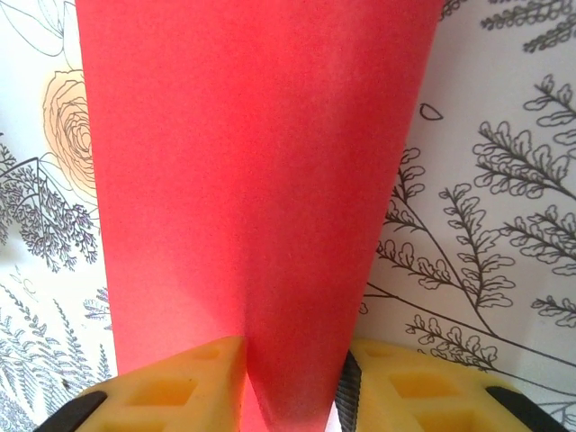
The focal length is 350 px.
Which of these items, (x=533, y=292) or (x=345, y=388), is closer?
(x=533, y=292)

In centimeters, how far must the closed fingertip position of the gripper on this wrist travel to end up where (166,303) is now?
4.4

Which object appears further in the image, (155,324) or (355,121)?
(155,324)

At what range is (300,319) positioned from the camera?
0.254 ft

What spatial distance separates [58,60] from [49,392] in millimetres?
177

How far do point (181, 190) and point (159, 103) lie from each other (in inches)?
0.85

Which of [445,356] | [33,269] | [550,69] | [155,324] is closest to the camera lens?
[550,69]

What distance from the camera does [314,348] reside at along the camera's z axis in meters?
0.079

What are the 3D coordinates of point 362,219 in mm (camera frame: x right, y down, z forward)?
(14, 1, 67)

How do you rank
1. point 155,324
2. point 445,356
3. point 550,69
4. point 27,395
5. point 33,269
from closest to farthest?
point 550,69 → point 445,356 → point 155,324 → point 33,269 → point 27,395

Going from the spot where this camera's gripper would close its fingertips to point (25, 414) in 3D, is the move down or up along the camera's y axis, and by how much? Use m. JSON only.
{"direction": "down", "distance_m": 0.087}

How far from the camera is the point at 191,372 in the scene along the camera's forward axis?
7.0 centimetres

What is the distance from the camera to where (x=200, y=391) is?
0.063m

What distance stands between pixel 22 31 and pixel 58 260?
0.261 ft

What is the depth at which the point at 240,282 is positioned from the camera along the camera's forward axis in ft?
0.292

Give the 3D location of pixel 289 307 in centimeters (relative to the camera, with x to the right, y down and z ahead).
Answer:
(0.0, 2.0, 7.8)

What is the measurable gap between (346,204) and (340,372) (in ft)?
0.140

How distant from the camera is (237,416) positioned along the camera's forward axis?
0.083 meters

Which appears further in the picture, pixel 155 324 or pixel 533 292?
pixel 155 324

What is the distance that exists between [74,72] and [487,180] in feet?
0.348

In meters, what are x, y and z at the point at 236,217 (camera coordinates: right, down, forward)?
(-0.013, 0.000, 0.083)

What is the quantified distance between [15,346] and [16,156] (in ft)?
0.393

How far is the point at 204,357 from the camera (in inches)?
3.02

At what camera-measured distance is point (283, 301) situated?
3.10 inches

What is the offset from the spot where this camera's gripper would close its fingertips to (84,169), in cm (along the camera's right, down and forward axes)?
(-6.6, -5.0, 1.6)

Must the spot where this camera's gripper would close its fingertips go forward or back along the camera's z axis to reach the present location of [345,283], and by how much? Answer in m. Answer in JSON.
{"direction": "back", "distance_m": 0.021}

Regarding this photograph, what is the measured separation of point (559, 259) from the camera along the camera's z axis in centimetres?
6.2
